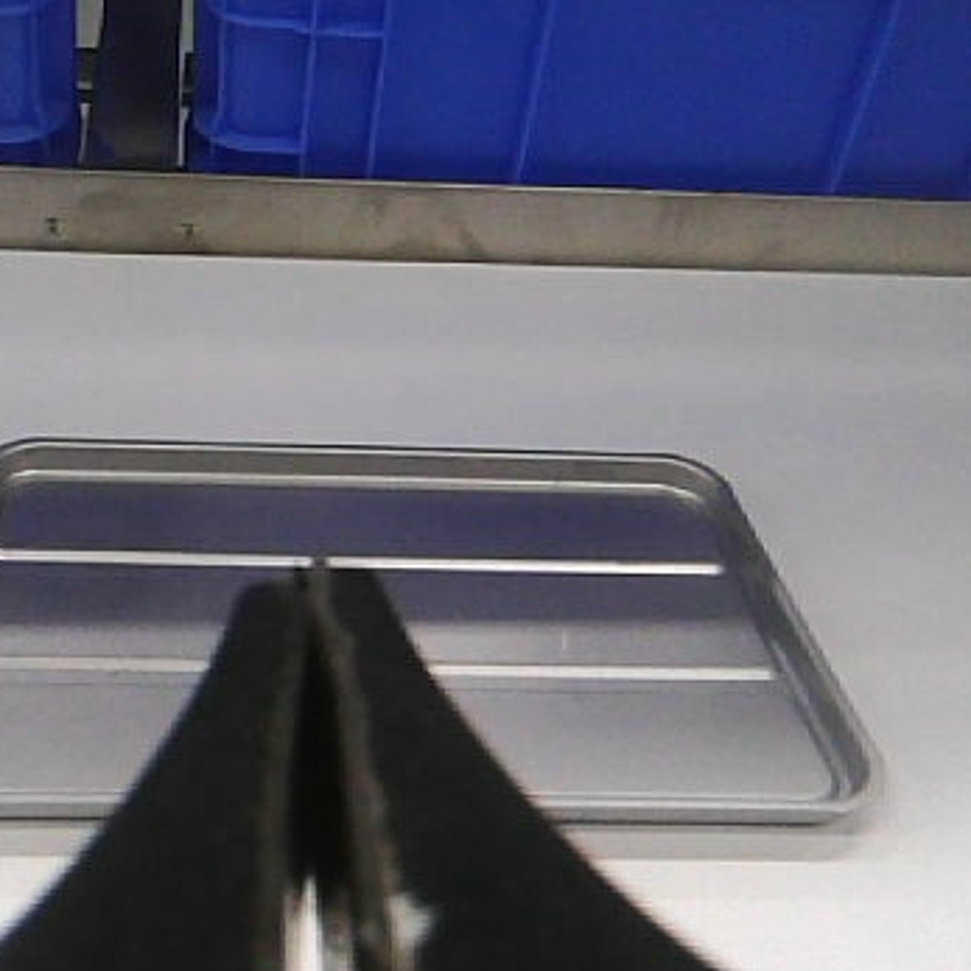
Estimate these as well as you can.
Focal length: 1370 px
**Give me the depth of the tray located at (519, 617).**
About 15.4 in

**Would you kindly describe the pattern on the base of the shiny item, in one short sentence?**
It has straight, parallel ridges running across it.

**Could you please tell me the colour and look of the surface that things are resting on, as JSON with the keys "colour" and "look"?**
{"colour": "white", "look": "smooth and flat"}

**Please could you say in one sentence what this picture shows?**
A black gripper is held in front of an empty silver metal tray on a white surface, with blue plastic bins behind a metal edge in the background.

